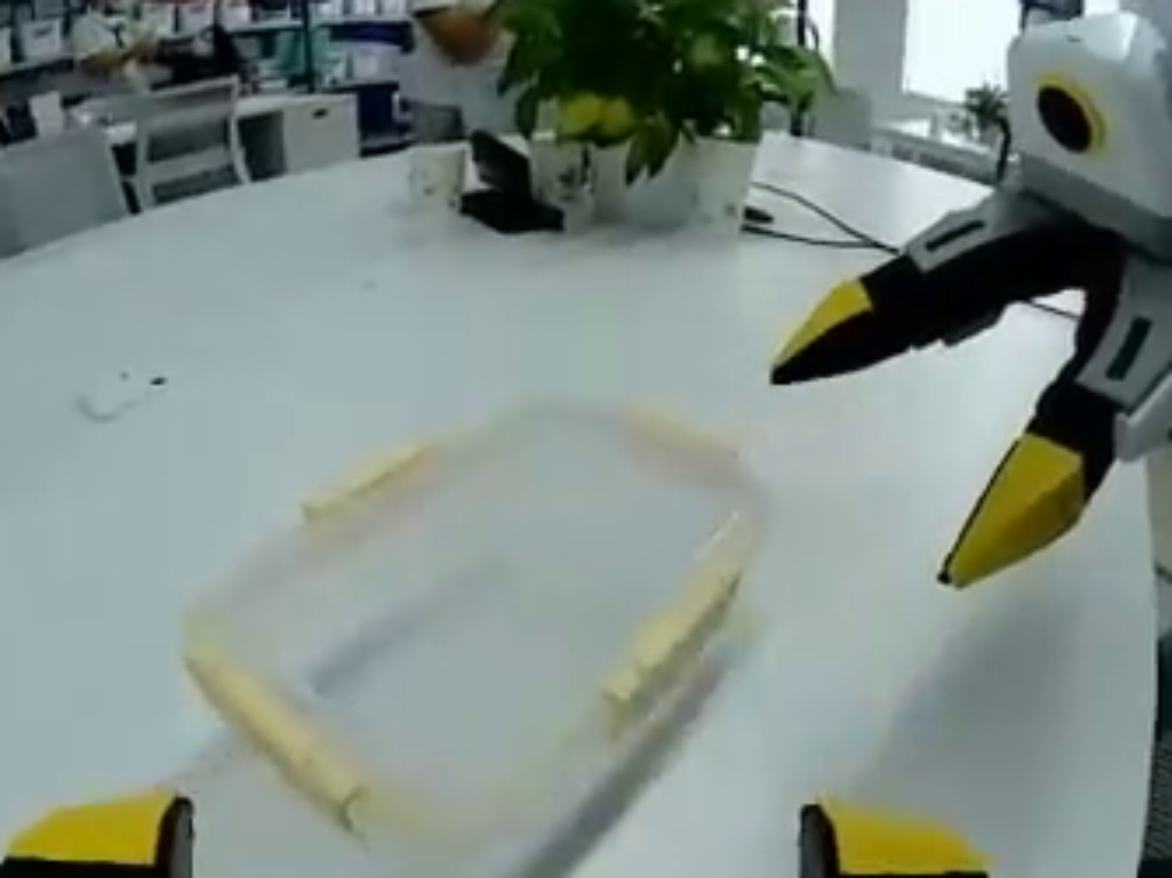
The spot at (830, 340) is 4.4 in above the table.
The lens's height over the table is 8.1 in.
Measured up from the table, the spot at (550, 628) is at 0.0 in.
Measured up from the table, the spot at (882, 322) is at 4.8 in.
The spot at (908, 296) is 5.2 in above the table.
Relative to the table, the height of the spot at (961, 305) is 5.2 in.
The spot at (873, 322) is 4.7 in above the table.
